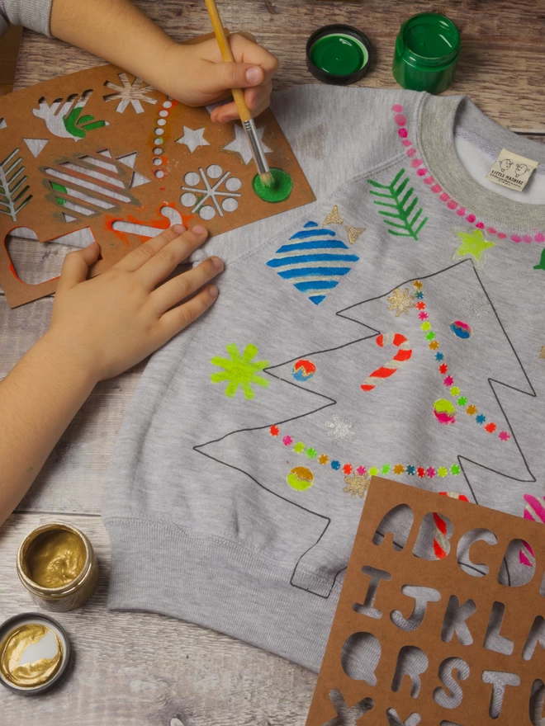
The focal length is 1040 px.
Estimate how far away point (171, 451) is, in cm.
66.0
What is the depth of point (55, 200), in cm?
71.2
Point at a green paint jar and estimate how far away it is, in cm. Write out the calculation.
Position in the image: (426, 53)
Opposite edges: (419, 90), (434, 12)
Span in the image = √((434 − 419)² + (90 − 12)²) = 79 px
Actual span ≈ 5.7 cm
Distance = focal length × actual span ÷ span in the image = 1040 × 5.7 ÷ 79 = 75.0 cm
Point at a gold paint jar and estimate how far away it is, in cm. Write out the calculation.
Position in the image: (58, 567)
Opposite edges: (45, 525), (71, 609)
Span in the image = √((71 − 45)² + (609 − 525)²) = 88 px
Actual span ≈ 5.3 cm
Distance = focal length × actual span ÷ span in the image = 1040 × 5.3 ÷ 88 = 62.6 cm
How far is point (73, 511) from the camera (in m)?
0.68
